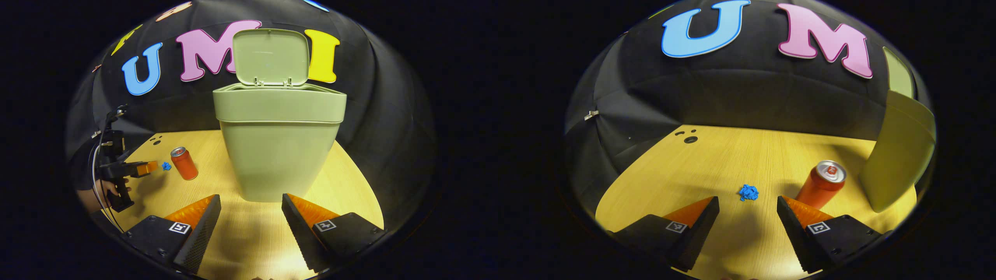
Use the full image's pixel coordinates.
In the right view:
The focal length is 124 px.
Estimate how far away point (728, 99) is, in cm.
40.0
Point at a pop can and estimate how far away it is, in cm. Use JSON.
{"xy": [821, 185], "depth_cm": 15.2}
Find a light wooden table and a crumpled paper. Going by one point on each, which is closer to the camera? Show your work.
Light wooden table: at (716, 163), depth ≈ 31.3 cm
Crumpled paper: at (748, 192), depth ≈ 22.4 cm
Depths: 22.4 < 31.3
Closer: crumpled paper
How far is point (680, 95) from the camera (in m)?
0.392
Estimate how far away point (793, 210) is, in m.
0.105
